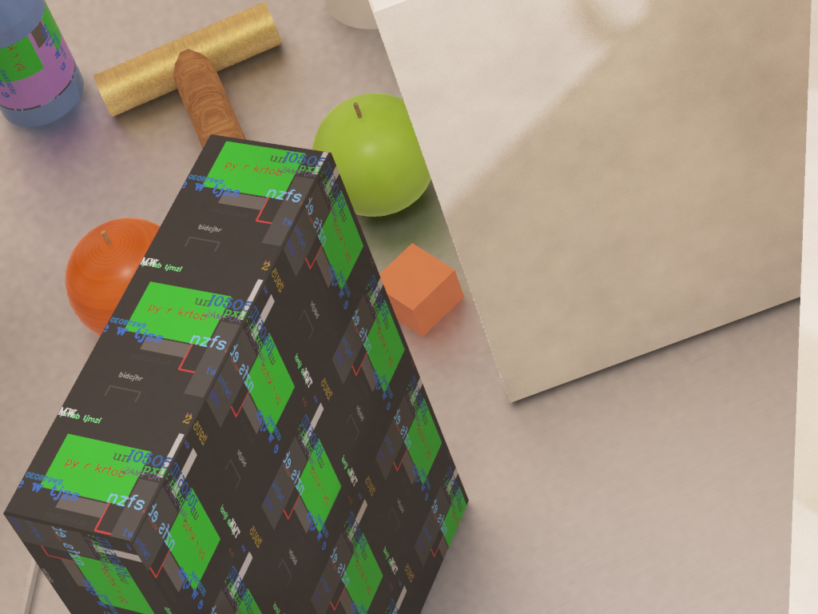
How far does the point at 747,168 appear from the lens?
3.708 feet

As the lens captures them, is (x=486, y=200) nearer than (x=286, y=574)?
No

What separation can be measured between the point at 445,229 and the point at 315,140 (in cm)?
8.6

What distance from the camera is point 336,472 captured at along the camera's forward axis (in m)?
1.040

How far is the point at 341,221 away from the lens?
1.004m

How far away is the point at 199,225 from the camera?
0.976m

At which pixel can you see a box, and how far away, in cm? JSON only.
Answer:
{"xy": [246, 417], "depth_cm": 95.4}

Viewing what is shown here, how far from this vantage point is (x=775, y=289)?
1203 mm

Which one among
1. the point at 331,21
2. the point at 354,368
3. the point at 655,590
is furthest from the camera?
the point at 331,21

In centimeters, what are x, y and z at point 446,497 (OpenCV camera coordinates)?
(1.8, 9.3, 116.0)

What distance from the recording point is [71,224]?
1.370m

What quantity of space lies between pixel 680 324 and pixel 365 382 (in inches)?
8.65

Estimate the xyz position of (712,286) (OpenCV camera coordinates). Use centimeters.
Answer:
(15.2, -1.0, 118.9)

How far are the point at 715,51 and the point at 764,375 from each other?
19.9cm

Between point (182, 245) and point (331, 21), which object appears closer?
point (182, 245)

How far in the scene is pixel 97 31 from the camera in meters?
1.465

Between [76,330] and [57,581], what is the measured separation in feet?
1.279

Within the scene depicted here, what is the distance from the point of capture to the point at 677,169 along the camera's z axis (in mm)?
1118
